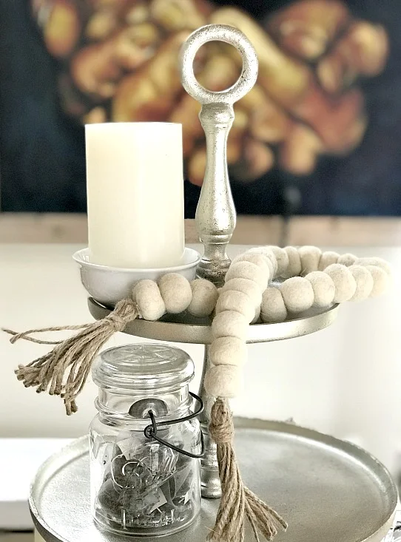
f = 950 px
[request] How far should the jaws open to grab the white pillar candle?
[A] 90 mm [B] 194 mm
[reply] A
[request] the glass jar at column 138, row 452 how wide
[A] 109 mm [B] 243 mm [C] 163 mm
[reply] A
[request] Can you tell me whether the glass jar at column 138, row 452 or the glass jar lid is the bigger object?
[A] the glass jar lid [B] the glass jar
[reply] B
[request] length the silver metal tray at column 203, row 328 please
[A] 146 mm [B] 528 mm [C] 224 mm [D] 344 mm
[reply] C
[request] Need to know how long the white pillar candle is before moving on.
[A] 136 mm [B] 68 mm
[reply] A
